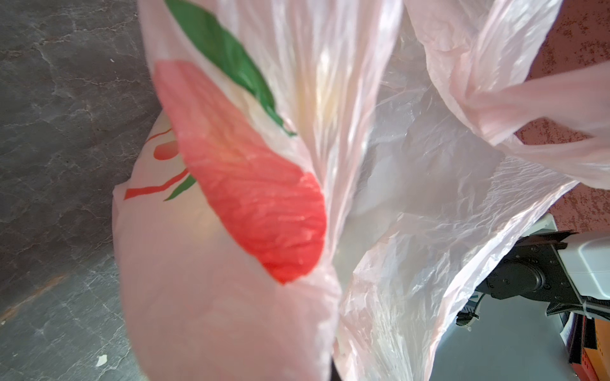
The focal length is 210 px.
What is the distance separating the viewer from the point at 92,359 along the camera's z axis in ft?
0.608

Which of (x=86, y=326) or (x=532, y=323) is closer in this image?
(x=86, y=326)

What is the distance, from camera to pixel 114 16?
0.711 ft

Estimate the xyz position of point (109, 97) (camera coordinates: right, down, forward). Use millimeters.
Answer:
(-189, -84, 209)

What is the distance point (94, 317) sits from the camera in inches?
7.43

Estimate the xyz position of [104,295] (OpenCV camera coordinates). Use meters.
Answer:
(-0.179, 0.090, 0.193)

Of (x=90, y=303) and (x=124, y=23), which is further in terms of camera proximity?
(x=124, y=23)

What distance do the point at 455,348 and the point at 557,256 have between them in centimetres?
23.6

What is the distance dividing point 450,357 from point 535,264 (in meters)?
0.220

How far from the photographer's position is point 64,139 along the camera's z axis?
7.57 inches

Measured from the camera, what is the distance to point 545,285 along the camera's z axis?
24.2 centimetres

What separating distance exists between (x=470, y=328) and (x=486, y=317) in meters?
0.051

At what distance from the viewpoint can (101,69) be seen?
0.208 m

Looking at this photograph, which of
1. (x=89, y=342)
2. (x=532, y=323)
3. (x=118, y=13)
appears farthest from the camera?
(x=532, y=323)

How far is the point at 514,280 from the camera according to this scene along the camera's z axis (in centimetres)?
25.5

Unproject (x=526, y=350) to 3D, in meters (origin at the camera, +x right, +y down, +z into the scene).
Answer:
(0.467, 0.316, 0.448)

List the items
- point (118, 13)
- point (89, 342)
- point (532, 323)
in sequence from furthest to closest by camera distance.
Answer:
point (532, 323), point (118, 13), point (89, 342)

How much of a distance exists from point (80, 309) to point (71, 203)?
87mm

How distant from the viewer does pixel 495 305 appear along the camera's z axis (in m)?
0.422

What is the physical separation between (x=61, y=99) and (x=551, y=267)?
0.516m

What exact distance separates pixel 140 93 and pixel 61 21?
0.083 m

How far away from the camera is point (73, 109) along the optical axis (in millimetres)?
197

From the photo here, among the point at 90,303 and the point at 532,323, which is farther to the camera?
the point at 532,323
